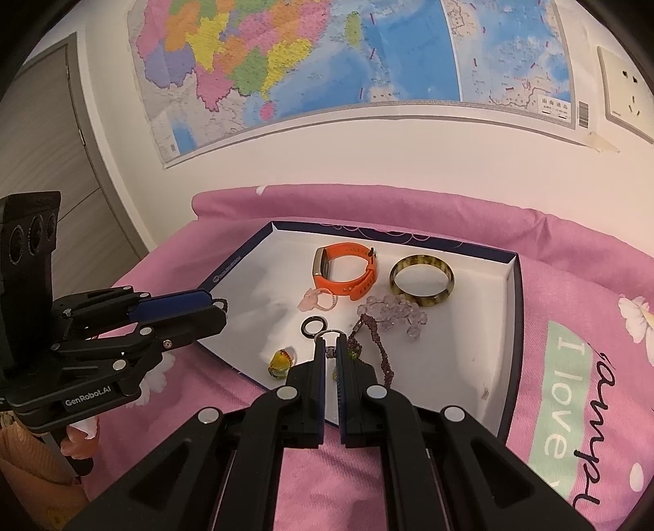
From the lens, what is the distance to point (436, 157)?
0.807ft

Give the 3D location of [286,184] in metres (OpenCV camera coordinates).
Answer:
(-0.071, -0.166, 0.397)

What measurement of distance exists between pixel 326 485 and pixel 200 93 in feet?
1.961

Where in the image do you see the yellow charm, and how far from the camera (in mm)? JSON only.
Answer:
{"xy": [280, 362], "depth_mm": 186}

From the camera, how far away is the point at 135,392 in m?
0.080

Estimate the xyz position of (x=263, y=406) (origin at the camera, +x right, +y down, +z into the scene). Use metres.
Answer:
(-0.020, 0.039, 0.071)

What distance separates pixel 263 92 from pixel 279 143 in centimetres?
9.2

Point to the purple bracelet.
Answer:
(378, 343)

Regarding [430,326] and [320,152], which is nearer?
[430,326]

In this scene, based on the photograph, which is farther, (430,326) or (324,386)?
(430,326)

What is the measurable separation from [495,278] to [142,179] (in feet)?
3.818

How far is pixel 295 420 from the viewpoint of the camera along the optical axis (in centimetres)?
7.0

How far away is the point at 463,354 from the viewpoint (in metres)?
0.163

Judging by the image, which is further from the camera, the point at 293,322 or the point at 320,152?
the point at 320,152

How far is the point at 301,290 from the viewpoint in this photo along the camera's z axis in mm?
252

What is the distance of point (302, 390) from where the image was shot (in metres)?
0.083

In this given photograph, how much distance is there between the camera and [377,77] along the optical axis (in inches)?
8.31

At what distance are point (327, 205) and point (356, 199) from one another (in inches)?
1.89

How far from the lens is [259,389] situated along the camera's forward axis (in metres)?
0.182
